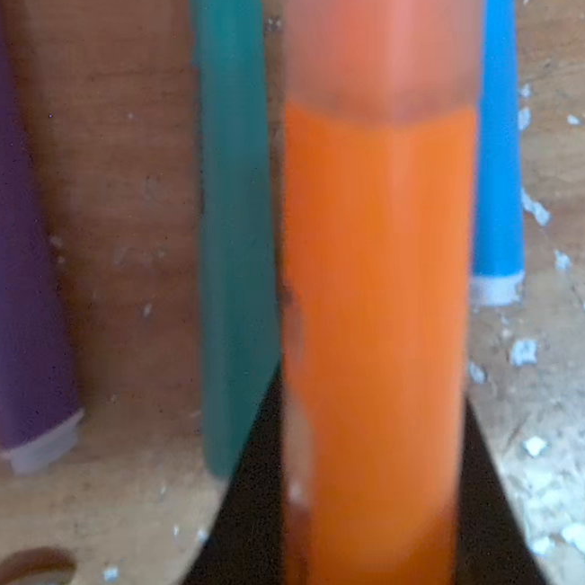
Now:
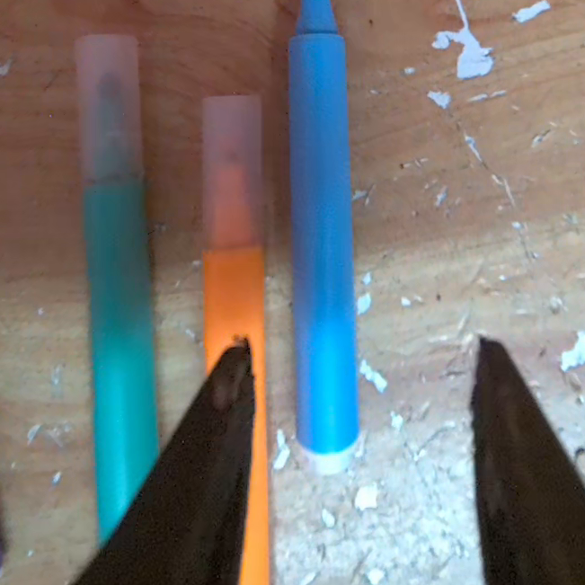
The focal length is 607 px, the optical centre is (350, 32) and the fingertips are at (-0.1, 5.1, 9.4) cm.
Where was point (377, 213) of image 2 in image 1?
[537, 14]
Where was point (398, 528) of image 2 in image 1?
[564, 390]
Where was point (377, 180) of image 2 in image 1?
out of view
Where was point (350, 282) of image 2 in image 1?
[510, 87]
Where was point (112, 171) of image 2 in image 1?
out of view
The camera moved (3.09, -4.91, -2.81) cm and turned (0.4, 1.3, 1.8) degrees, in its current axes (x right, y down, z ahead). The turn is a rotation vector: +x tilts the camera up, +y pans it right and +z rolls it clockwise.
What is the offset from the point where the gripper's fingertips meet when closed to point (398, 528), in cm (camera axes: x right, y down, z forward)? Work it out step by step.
Match in image 1: (564, 390)
Lens distortion: small
Corrected for the turn = (564, 390) rotated by (-0.4, -1.3, -1.8) degrees = (561, 386)
Parallax in x = 561 - 398 = 163 px
Pixels from centre = 561 - 350 = 211 px
Depth = (focal length * move right - pixels from centre * move ahead) / parallax = (607 * 3.09 - 211 * (-2.81)) / 163 = (1875.63 - (-592.91)) / 163 = 2468.54 / 163 = 15.1 cm
Right of the camera: about 1.2 cm
Down from the camera: about 11.6 cm
From the fingertips = (right, down, depth) - fingertips = (1.2, 11.6, 15.1) - (-0.1, 5.1, 9.4) = (1.3, 6.5, 5.7) cm
Between the fingers? no
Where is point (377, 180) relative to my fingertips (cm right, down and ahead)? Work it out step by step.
Match in image 1: out of view, so can't triangulate
Estimated depth: about 16.3 cm
Right of the camera: about 0.7 cm
Down from the camera: about 3.7 cm
From the fingertips = (right, down, depth) - fingertips = (0.7, 3.7, 16.3) - (-0.1, 5.1, 9.4) = (0.8, -1.4, 6.9) cm
Between the fingers? no
